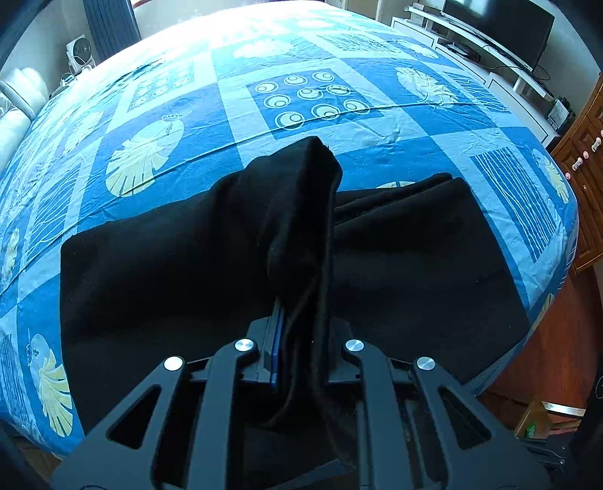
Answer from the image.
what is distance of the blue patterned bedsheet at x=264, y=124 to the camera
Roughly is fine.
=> ~0.22 m
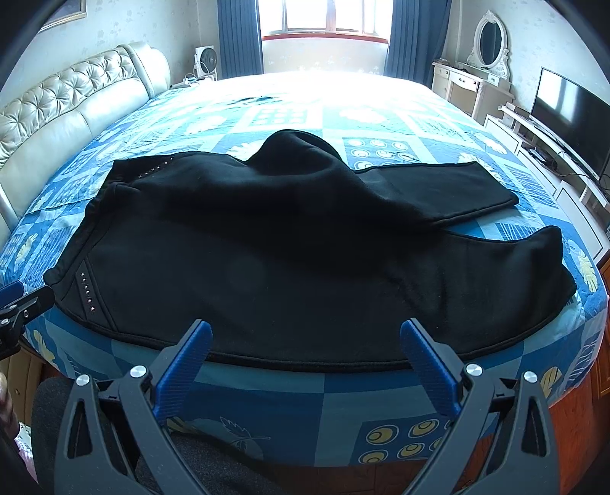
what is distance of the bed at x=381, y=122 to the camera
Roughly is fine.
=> ~0.51 m
